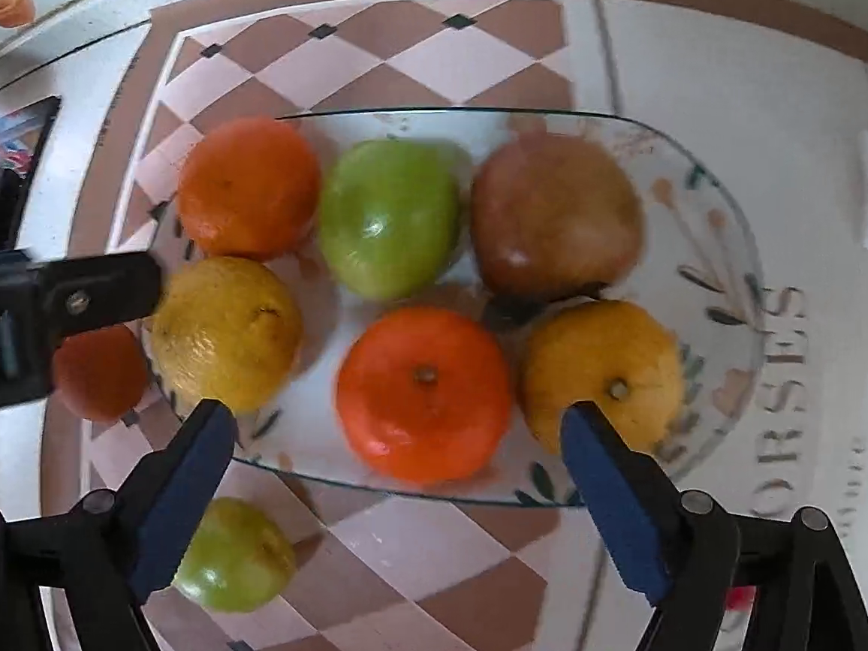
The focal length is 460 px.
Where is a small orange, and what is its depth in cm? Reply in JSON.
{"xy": [423, 393], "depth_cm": 13.9}
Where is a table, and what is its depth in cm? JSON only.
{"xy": [437, 551], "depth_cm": 17.7}
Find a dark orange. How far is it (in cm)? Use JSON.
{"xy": [99, 371], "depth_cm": 18.5}
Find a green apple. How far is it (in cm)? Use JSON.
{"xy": [234, 555], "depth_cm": 15.3}
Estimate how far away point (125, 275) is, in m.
0.11
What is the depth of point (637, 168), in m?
0.18
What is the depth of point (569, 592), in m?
0.16
